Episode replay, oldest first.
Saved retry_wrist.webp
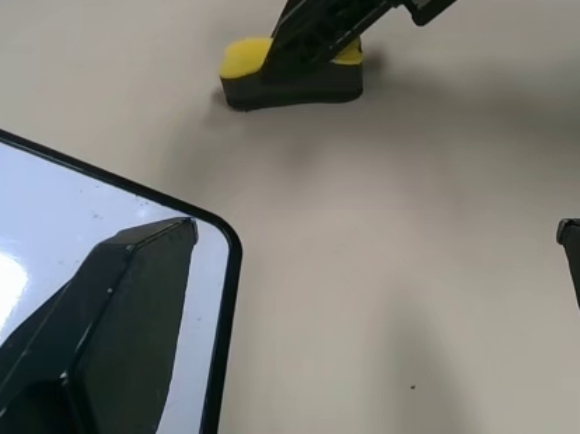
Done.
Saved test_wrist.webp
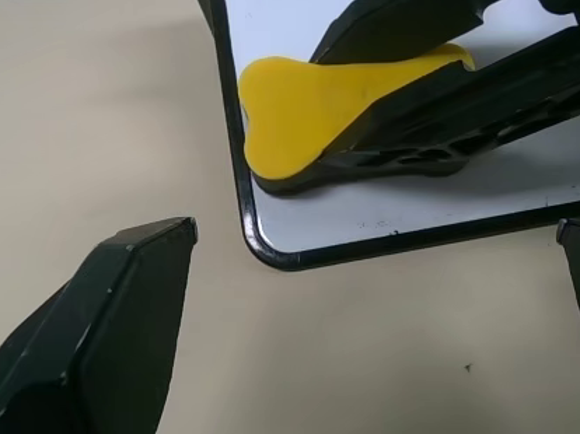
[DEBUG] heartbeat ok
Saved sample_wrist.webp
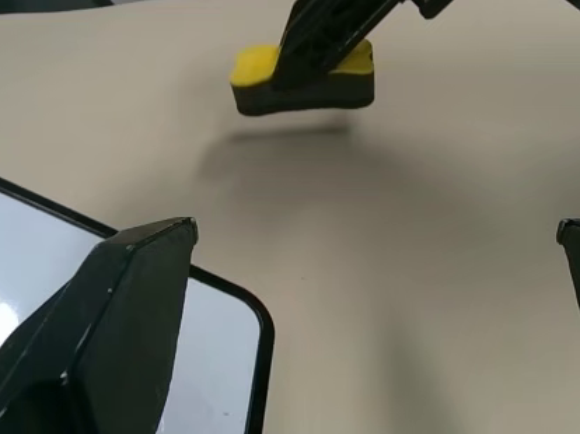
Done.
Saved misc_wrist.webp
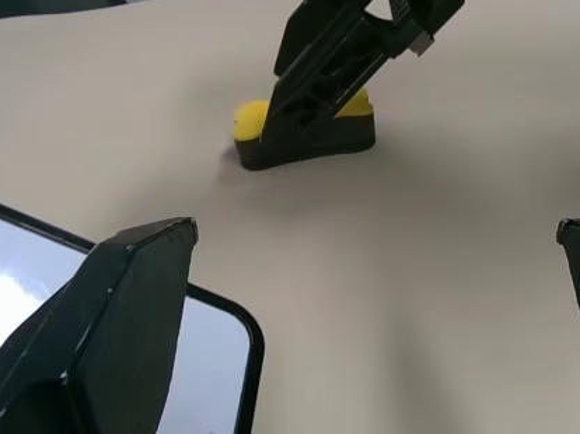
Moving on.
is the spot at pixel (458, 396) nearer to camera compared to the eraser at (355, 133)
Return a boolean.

true

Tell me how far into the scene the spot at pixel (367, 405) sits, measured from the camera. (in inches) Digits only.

6.4

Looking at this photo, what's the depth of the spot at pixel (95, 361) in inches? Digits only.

2.5

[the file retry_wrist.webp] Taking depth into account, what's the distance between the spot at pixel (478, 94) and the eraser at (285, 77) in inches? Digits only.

3.6

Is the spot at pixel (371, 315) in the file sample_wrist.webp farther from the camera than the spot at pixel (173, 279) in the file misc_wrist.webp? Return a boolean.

true

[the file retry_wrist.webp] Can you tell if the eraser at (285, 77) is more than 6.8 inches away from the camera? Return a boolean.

true

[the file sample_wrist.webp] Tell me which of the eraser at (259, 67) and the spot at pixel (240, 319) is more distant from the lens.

eraser at (259, 67)

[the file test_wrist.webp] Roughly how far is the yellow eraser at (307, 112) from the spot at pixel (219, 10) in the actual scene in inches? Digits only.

2.3

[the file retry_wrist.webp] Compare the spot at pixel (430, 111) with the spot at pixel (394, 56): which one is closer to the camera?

spot at pixel (430, 111)

